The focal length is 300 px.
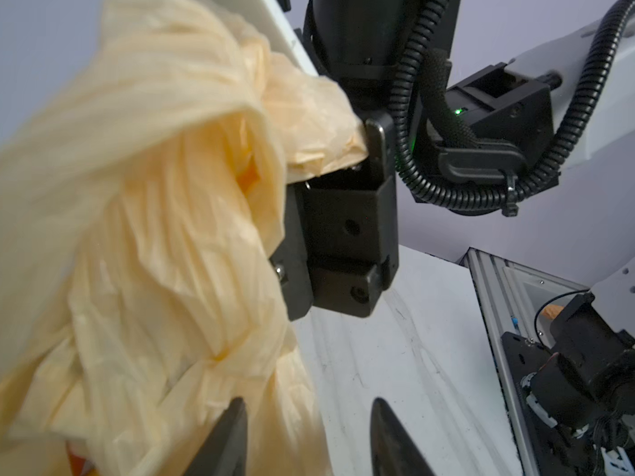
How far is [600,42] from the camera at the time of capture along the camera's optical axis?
0.152 m

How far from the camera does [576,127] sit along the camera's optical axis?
0.146 metres

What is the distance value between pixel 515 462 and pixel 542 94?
34.6cm

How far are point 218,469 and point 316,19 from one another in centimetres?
16.4

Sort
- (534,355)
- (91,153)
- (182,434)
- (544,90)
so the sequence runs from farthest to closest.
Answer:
1. (534,355)
2. (544,90)
3. (182,434)
4. (91,153)

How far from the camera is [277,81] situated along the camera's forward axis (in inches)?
3.24

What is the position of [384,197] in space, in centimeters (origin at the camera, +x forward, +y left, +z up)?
(10.3, -2.2, 1.3)

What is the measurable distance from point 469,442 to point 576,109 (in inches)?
12.58

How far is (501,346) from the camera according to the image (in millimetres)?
448

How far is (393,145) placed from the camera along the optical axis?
105 mm

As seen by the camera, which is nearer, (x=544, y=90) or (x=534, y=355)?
(x=544, y=90)

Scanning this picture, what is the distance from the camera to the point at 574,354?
31.4 cm

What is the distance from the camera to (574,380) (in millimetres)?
333

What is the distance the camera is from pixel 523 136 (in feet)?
0.532

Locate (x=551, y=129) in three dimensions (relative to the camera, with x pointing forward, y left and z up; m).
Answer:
(0.159, -0.120, 0.052)

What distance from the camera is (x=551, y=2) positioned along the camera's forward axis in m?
0.434

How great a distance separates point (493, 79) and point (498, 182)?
0.079m

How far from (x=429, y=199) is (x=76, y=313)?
0.146m

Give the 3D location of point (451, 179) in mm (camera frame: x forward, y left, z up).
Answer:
(152, -66, 27)

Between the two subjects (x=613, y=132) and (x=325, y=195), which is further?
(x=613, y=132)

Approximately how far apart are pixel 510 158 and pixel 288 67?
0.393ft

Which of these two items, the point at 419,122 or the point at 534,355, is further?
the point at 534,355

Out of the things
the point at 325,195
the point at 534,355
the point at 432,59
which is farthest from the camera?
the point at 534,355
